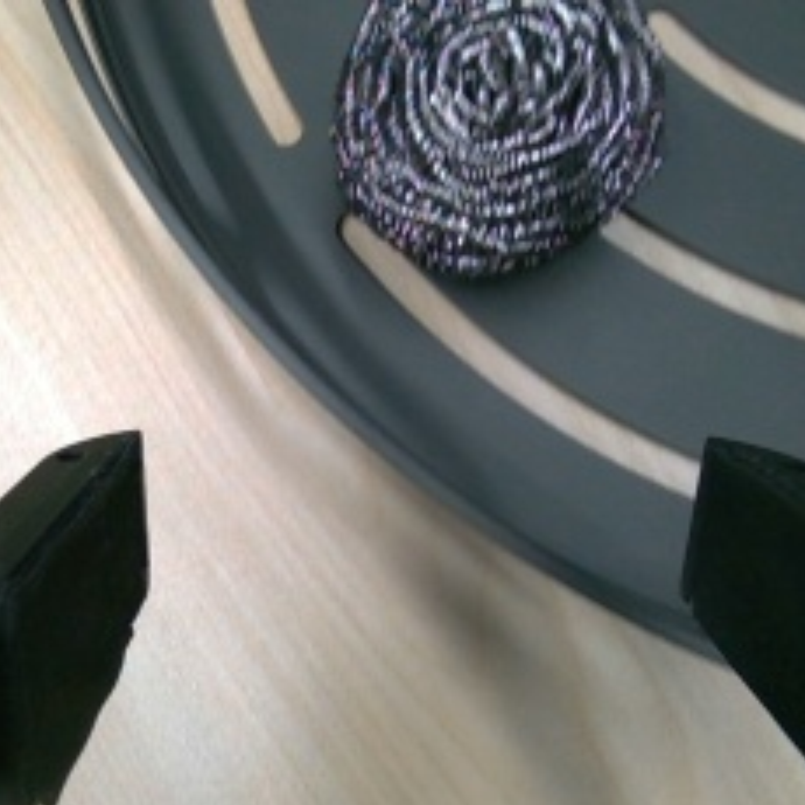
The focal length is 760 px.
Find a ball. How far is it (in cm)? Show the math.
Position in the image: (498, 120)
Endpoints: (334, 140), (656, 140)
Apparent size = 656 - 334 = 322 px
Real size ≈ 5.8 cm
Depth = focal length × real size / apparent size = 760 × 5.8 / 322 = 13.7 cm
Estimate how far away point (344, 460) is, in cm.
16.8
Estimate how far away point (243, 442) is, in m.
0.170
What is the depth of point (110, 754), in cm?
16.8
